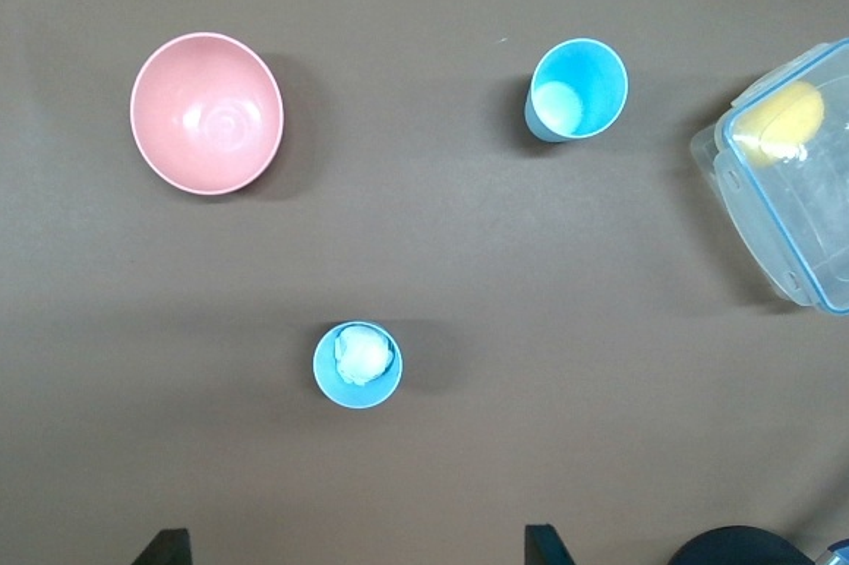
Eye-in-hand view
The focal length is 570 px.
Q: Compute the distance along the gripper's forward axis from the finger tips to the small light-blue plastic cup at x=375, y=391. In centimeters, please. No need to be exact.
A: Counting only the direction the gripper points, the small light-blue plastic cup at x=375, y=391 is ahead of the jaw tips by 36 centimeters.
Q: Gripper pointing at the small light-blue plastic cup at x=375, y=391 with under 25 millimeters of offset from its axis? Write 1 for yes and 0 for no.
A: 0
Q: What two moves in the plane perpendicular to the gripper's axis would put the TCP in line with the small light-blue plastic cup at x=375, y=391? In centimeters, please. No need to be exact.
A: To line the gripper up with the small light-blue plastic cup at x=375, y=391 in its own frame, it should move 1 centimeter to the left and 4 centimeters down.
